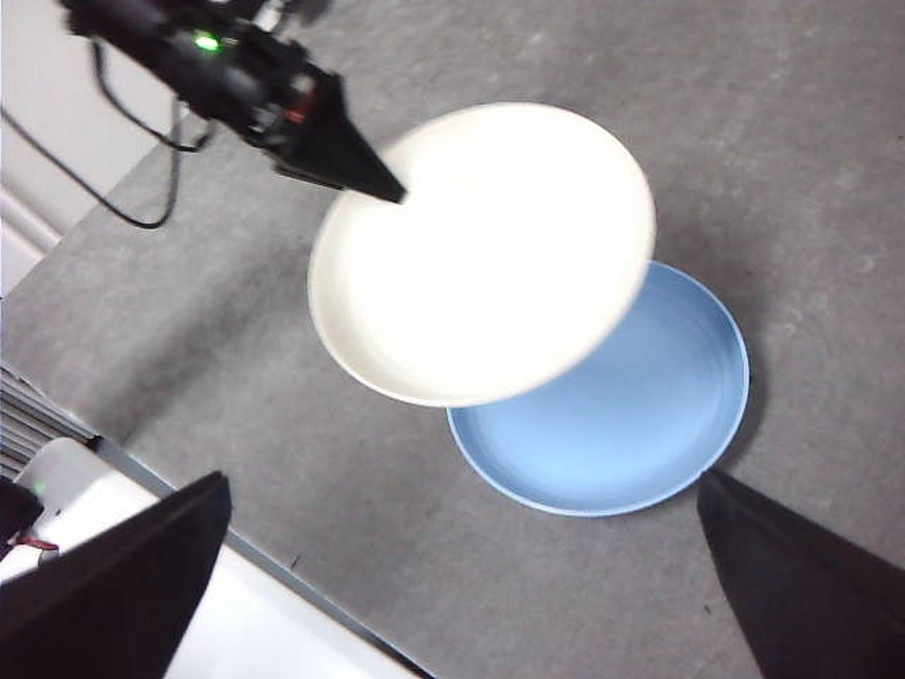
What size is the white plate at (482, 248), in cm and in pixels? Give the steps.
Actual size ≈ 18.6 cm
Opposite edges: (360, 381), (603, 130)
Apparent size = √((603 - 360)² + (381 - 130)²) = 349 px
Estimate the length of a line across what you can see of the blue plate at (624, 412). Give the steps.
Actual size ≈ 18.2 cm
Opposite edges: (505, 494), (737, 327)
Apparent size = √((737 - 505)² + (494 - 327)²) = 286 px
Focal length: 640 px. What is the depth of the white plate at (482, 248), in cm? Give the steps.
Distance = focal length × actual size / apparent size = 640 × 18.6 / 349 = 34.1 cm
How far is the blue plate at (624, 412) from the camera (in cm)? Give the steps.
Distance = focal length × actual size / apparent size = 640 × 18.2 / 286 = 40.7 cm
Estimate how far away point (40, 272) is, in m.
0.749
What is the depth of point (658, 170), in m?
0.540
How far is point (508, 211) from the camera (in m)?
0.368
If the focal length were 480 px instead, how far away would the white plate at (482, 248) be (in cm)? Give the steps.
Distance = focal length × actual size / apparent size = 480 × 18.6 / 349 = 25.6 cm
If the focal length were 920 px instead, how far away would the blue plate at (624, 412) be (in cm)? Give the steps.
Distance = focal length × actual size / apparent size = 920 × 18.2 / 286 = 58.5 cm
